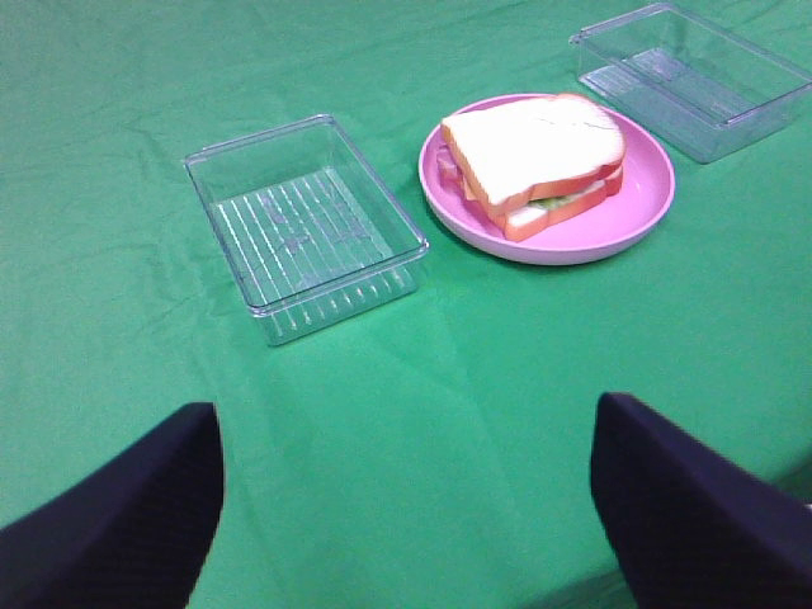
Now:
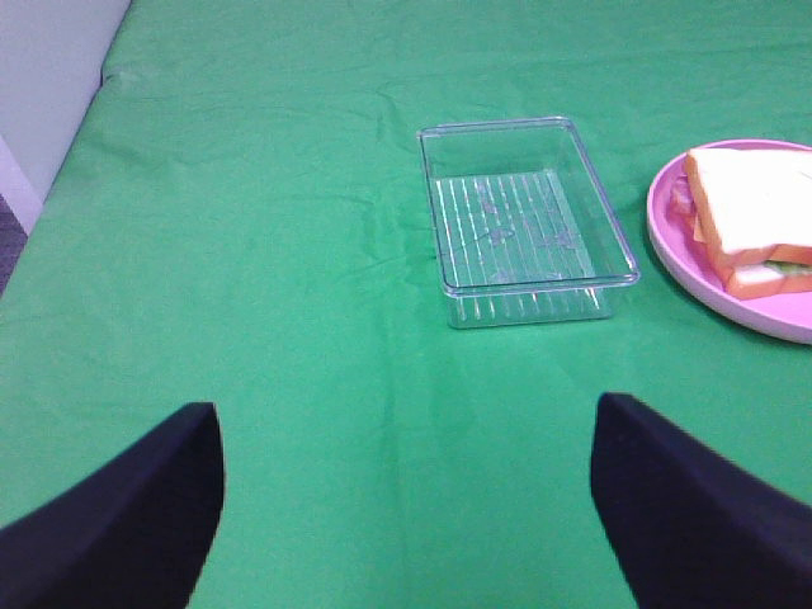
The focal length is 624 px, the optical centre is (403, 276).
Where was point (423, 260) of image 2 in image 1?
[224, 288]
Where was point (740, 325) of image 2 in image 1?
[524, 263]
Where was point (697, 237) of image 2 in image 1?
[469, 197]
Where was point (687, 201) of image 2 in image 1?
[452, 166]
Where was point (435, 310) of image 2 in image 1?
[250, 334]
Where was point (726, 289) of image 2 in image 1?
[505, 236]
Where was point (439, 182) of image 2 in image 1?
[221, 205]
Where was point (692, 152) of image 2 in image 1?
[444, 122]
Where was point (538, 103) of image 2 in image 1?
[300, 105]
